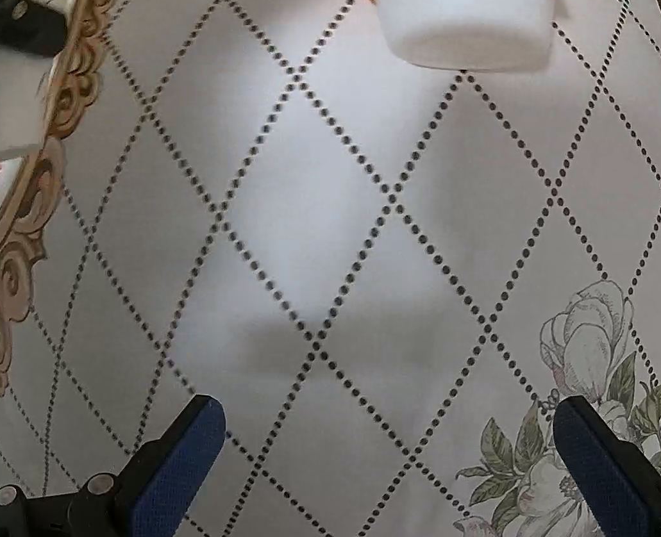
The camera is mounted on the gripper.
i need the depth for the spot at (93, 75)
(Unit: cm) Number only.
18.2
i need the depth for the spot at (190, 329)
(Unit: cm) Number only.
18.5
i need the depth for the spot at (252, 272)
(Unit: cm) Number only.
18.1
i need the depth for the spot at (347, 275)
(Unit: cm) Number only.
17.8
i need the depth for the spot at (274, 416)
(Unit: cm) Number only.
18.4
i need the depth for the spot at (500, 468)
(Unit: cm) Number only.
17.6
